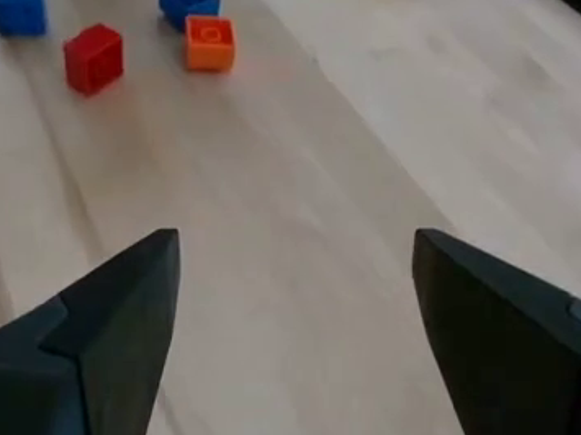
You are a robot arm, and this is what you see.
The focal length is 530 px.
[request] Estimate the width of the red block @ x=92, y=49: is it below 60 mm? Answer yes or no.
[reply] Yes.
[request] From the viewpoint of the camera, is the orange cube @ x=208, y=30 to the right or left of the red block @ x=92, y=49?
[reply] Right.
